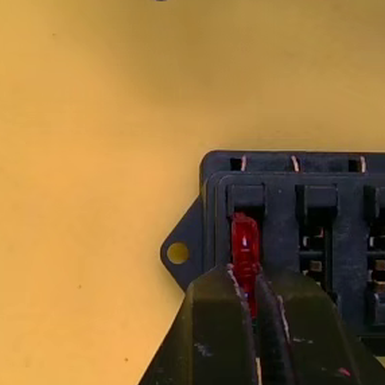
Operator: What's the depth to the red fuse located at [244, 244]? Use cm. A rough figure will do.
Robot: About 11 cm
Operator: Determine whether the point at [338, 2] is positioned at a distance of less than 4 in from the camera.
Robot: No
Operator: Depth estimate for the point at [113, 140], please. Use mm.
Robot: About 138 mm
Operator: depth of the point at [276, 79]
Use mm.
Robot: About 146 mm
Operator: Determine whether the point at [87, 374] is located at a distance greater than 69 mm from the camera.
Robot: Yes
